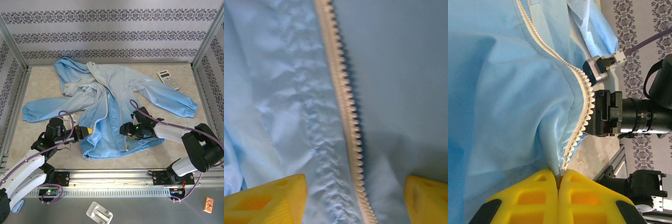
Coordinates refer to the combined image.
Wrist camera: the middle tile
In the wrist cam view, is the zipper near (344, 102) up or down from where the gripper points, and by how much?
Just 40 millimetres up.

How much distance separates the camera from the zipper near (344, 102)?
Around 85 millimetres.

